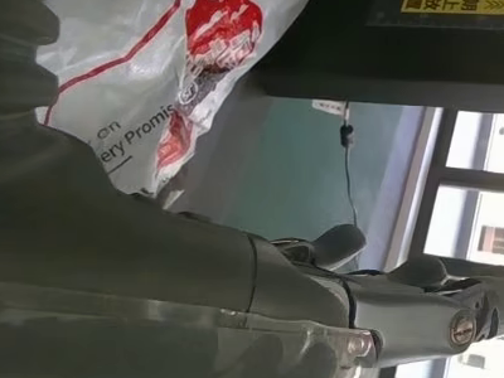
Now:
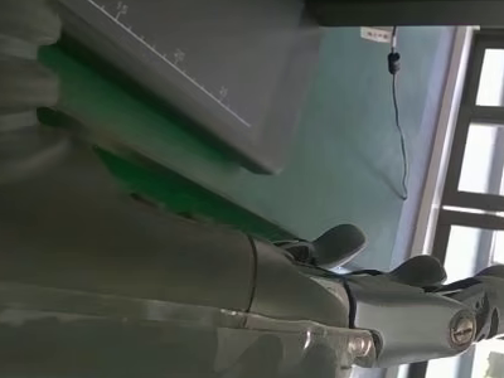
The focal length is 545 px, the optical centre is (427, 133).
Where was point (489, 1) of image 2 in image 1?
[444, 83]
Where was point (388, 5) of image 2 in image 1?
[339, 79]
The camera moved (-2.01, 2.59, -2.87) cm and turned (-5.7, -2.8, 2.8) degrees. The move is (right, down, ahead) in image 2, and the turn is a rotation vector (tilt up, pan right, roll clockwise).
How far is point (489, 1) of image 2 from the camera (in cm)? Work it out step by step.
Same point in image 1: (444, 83)
Lens distortion: small
Without the rotation = (444, 83) rotated by (5.7, 2.8, -2.8) degrees = (467, 26)
Parallax in y = 26 - 1 = 25 px
Pixels from centre = 26 - 133 = -107 px
Depth = (focal length * move down - pixels from centre * move ahead) / parallax = (545 * 2.59 - (-107) * (-2.87)) / 25 = (1411.55 - 307.09) / 25 = 1104.46 / 25 = 44.2 cm
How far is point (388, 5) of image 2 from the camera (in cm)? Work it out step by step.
Same point in image 1: (339, 79)
Lens distortion: small
Without the rotation = (339, 79) rotated by (5.7, 2.8, -2.8) degrees = (361, 28)
Parallax in x = 361 - 388 = -27 px
Pixels from centre = 361 - 427 = -66 px
Depth = (focal length * move right - pixels from centre * move ahead) / parallax = (545 * (-2.01) - (-66) * (-2.87)) / (-27) = (-1095.45 - 189.42) / (-27) = -1284.87 / (-27) = 47.6 cm
